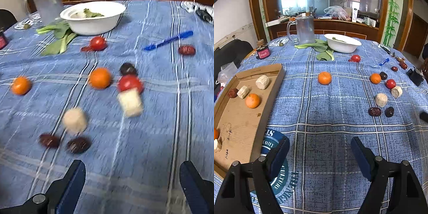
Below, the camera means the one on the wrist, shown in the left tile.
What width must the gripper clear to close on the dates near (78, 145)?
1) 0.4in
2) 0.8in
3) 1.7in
2
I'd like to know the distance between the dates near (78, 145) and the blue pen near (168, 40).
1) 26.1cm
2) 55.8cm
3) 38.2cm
1
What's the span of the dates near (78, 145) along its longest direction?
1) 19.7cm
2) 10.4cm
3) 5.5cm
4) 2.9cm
4
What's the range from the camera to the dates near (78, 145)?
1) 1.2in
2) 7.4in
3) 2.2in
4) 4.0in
2
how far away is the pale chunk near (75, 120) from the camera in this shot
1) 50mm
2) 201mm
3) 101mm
2
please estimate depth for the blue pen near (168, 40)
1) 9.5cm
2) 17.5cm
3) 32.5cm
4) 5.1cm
3
